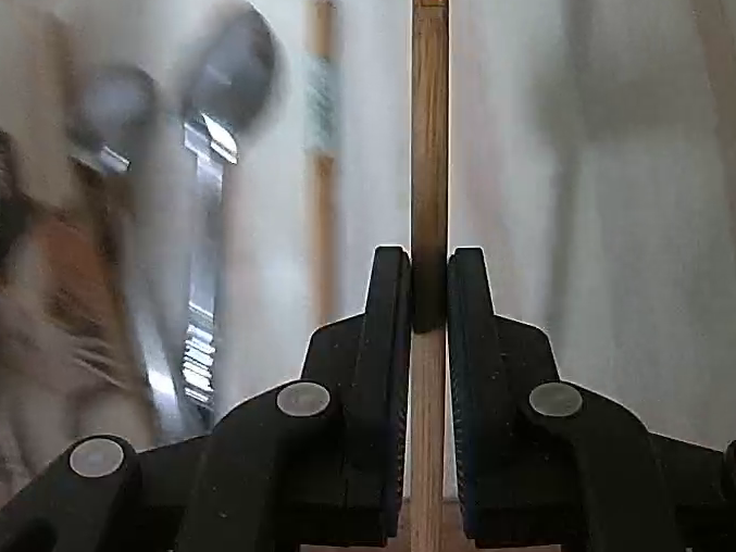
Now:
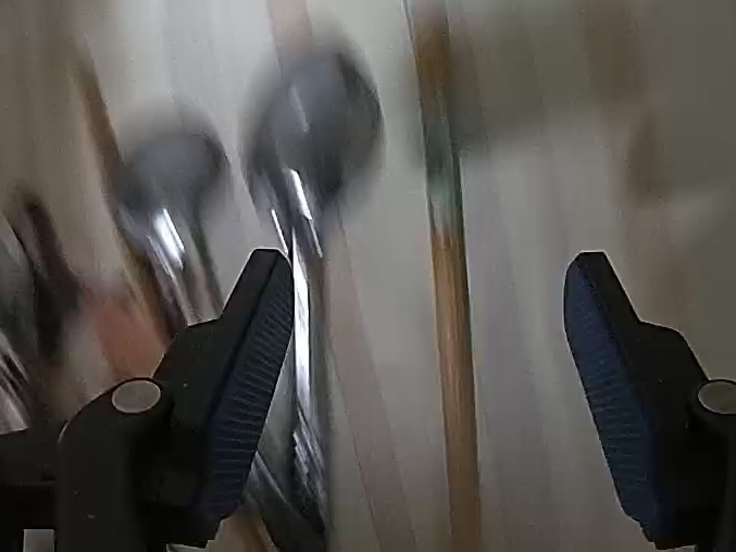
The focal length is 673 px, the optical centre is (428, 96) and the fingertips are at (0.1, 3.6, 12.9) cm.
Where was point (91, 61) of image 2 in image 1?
[63, 15]
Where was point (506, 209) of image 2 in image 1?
[372, 156]
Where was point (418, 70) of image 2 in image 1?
[313, 43]
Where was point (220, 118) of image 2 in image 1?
[159, 70]
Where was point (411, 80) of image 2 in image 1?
[308, 51]
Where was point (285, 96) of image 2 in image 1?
[211, 56]
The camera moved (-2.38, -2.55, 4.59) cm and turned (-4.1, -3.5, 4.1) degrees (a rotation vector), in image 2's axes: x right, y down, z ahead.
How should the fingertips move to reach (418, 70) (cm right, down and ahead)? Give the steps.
Same point in image 1: (313, 43)
Lens distortion: small
Without the rotation = (313, 43) rotated by (4.1, 3.5, -4.1) degrees = (349, 2)
Disparity in x = 349 - 418 = -69 px
Pixels from centre = 349 - 428 = -79 px
Depth = (focal length × move right - pixels from centre × move ahead) / disparity = (673 × (-2.38) - (-79) × 4.59) / (-69) = (-1601.74 - (-362.61)) / (-69) = -1239.13 / (-69) = 18.0 cm
Right of the camera = (x - centre x) × depth / focal length = (418 - 428) × 18.0 / 673 = -0.3 cm
Down from the camera = (y - centre y) × depth / focal length = (70 - 96) × 18.0 / 673 = -0.7 cm
From the fingertips = (right, down, depth) - fingertips = (-0.3, -0.7, 18.0) - (0.1, 3.6, 12.9) = (-0.4, -4.3, 5.1) cm
Between the fingers? no
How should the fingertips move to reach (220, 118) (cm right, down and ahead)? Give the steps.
Same point in image 1: (159, 70)
Lens distortion: large, but it mostly cancels out here
Without the rotation = (159, 70) rotated by (4.1, 3.5, -4.1) degrees = (202, 40)
Disparity in y = 40 - 118 = -78 px
Pixels from centre = 40 - 96 = -56 px
Depth = (focal length × move down - pixels from centre × move ahead) / disparity = (673 × (-2.55) - (-56) × 4.59) / (-78) = (-1716.15 - (-257.04)) / (-78) = -1459.11 / (-78) = 18.7 cm
Right of the camera ≈ -6.0 cm
Down from the camera ≈ 0.6 cm
From the fingertips = (right, down, depth) - fingertips = (-6.0, 0.6, 18.7) - (0.1, 3.6, 12.9) = (-6.1, -3.0, 5.8) cm
Between the fingers? no
